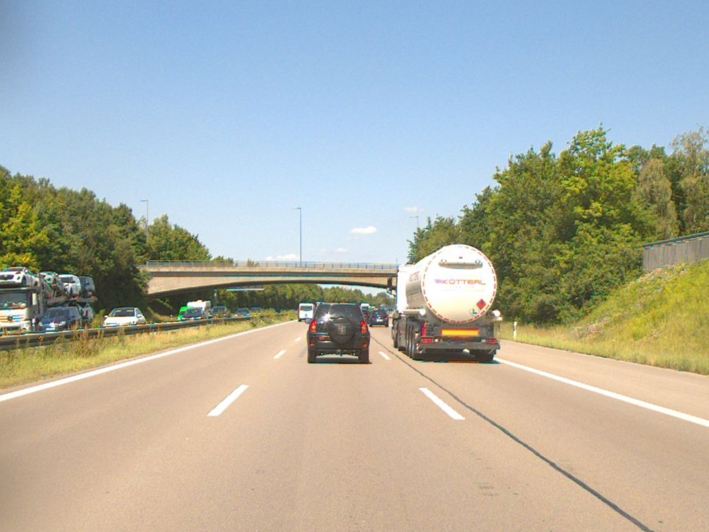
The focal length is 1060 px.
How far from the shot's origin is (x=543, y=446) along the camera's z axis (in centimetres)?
1211

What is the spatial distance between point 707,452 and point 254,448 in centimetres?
509

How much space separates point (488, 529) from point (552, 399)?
1173 centimetres

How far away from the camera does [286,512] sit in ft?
26.1

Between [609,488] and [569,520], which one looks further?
[609,488]

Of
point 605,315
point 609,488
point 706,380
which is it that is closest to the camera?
point 609,488

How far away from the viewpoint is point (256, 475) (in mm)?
9665

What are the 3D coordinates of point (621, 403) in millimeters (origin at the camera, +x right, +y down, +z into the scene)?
(4592, 2249, 18171)

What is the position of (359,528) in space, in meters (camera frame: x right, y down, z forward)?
(0.03, 1.75, 7.37)

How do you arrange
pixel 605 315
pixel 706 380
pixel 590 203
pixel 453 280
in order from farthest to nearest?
pixel 590 203
pixel 605 315
pixel 453 280
pixel 706 380

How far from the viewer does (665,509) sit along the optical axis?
8375 mm

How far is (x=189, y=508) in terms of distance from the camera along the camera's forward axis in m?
8.10

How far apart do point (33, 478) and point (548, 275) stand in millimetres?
61443

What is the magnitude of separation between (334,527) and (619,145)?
63.7 metres

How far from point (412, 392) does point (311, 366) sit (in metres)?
8.62

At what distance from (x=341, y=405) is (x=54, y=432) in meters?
5.27

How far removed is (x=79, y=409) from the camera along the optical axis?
15551 millimetres

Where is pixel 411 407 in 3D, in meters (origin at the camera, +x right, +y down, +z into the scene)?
(0.90, 2.12, 16.59)

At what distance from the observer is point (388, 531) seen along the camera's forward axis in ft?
23.6

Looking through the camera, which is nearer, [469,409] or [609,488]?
[609,488]

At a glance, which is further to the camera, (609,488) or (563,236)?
(563,236)

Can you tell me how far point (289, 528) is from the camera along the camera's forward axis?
24.1 ft

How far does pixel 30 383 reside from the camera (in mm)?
20725
